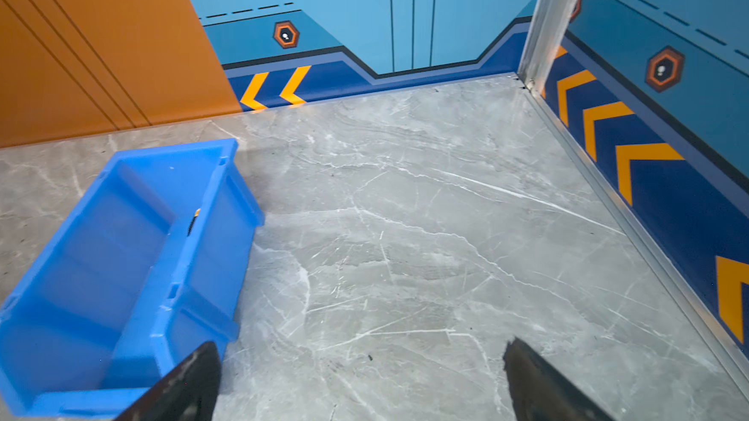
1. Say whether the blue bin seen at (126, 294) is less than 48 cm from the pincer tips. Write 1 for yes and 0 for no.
1
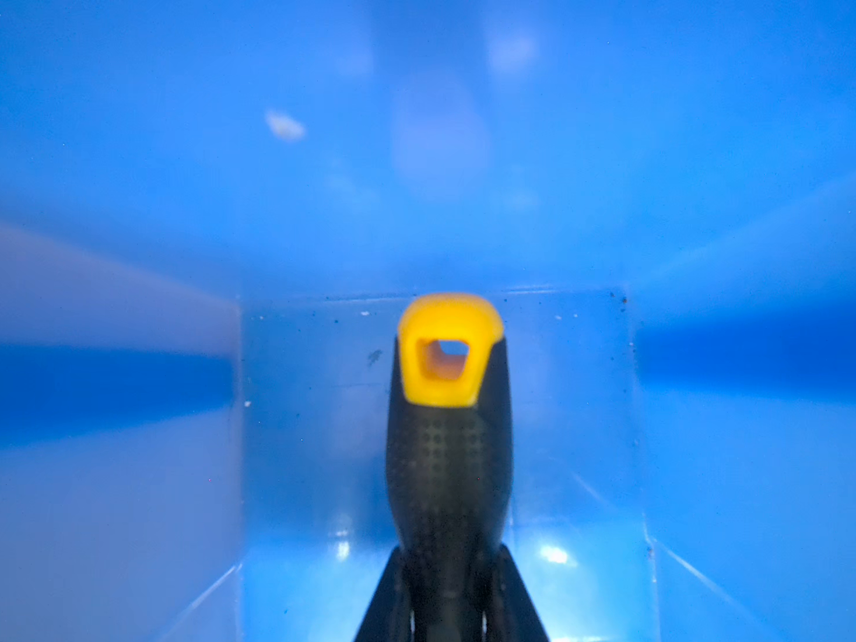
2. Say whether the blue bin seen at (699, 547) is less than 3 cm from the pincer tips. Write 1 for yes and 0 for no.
0
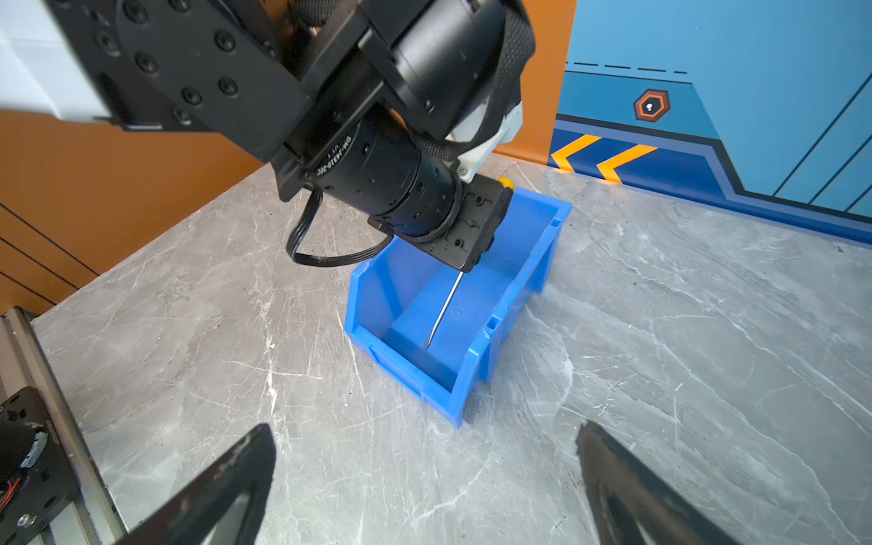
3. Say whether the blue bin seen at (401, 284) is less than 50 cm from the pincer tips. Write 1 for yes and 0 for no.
1
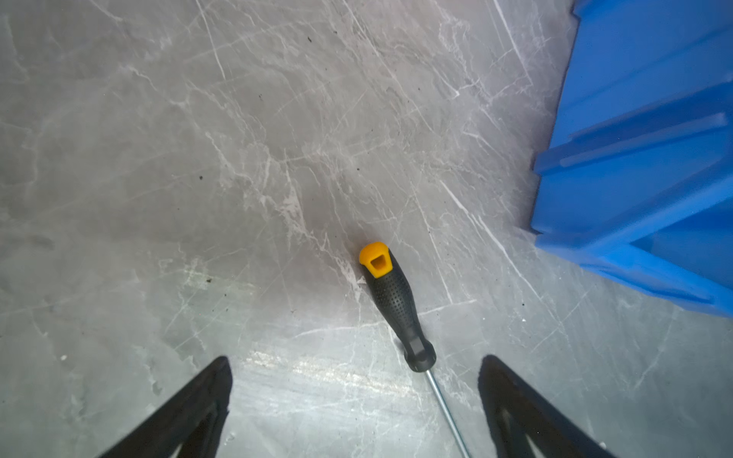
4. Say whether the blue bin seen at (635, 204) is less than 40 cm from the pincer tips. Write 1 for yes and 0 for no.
1
